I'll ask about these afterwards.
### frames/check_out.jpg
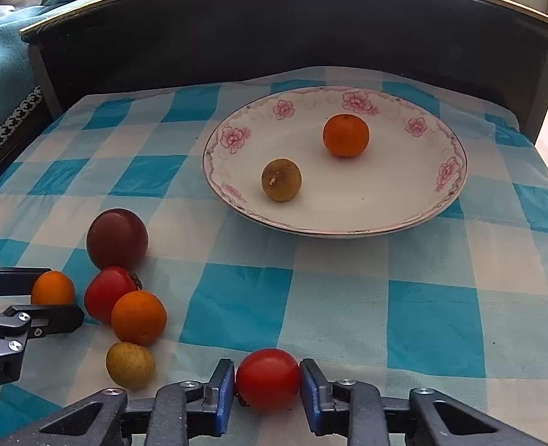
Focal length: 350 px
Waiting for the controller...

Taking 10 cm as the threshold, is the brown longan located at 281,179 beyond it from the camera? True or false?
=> True
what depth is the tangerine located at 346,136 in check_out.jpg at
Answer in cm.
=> 25.7
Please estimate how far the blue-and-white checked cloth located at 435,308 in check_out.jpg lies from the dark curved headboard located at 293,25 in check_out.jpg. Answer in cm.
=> 29.5
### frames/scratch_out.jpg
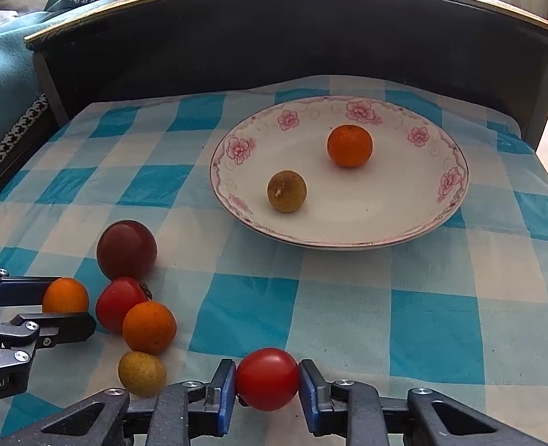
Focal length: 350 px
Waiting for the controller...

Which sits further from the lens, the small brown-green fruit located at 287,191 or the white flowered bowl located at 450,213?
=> small brown-green fruit
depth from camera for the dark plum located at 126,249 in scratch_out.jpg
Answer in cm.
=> 20.9
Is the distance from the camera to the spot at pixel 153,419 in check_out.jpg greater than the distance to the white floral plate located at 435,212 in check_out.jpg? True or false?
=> False
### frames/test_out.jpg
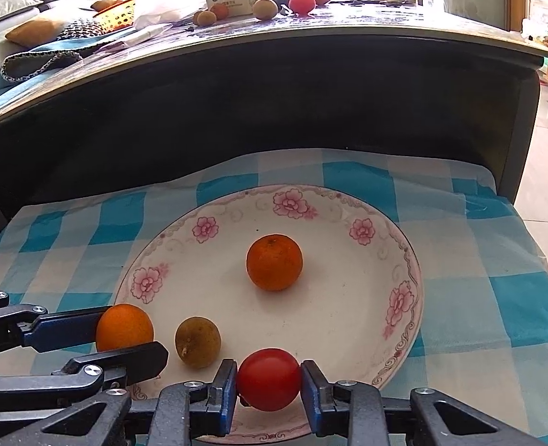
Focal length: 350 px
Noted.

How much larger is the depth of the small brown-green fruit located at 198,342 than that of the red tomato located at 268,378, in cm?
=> 5.9
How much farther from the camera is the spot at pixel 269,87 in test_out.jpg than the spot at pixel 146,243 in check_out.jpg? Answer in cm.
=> 5.2
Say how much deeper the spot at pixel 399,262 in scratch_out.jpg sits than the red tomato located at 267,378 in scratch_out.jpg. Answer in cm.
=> 9.2
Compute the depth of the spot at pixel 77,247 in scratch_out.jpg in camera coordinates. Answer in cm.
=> 26.1
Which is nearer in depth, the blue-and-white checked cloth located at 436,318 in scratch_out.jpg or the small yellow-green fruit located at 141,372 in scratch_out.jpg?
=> small yellow-green fruit
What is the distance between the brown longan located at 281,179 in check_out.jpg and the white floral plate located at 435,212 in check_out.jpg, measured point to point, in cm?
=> 10.0
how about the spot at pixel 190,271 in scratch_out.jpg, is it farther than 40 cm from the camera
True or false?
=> False
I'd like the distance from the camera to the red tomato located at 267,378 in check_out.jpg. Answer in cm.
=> 12.5
